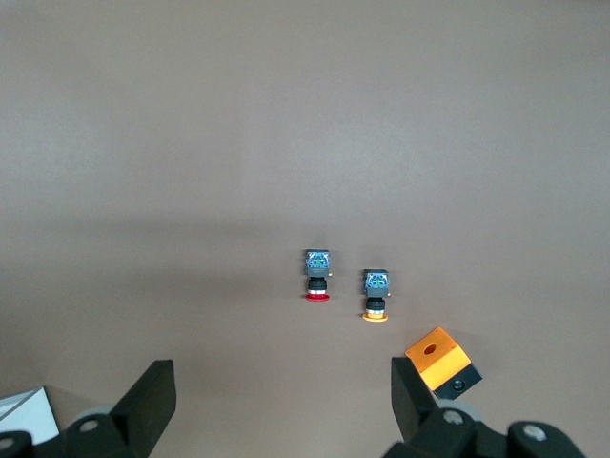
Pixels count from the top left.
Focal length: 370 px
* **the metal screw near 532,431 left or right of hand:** Right
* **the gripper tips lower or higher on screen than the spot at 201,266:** Lower
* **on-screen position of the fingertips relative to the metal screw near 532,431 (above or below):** Above
